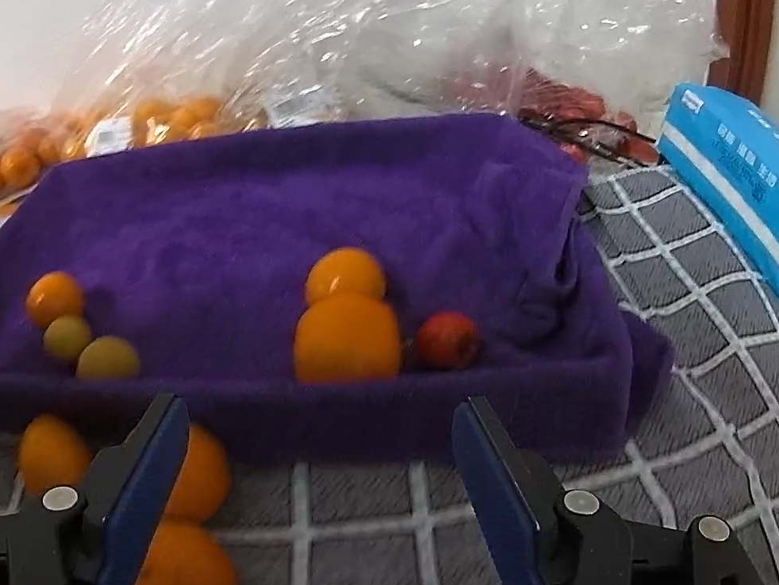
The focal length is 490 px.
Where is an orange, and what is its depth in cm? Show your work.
Location: (349, 333)
Edges: (294, 338), (400, 334)
Size in pixels = √((400 - 294)² + (338 - 334)²) = 106 px
Physical size ≈ 3.7 cm
Distance = focal length × physical size / size in pixels = 490 × 3.7 / 106 = 17.1 cm
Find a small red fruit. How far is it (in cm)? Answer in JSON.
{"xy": [446, 340], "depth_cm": 18.1}
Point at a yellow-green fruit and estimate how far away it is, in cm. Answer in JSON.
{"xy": [106, 359], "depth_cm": 19.1}
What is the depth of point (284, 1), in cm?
32.8
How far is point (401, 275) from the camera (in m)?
0.236
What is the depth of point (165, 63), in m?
0.364
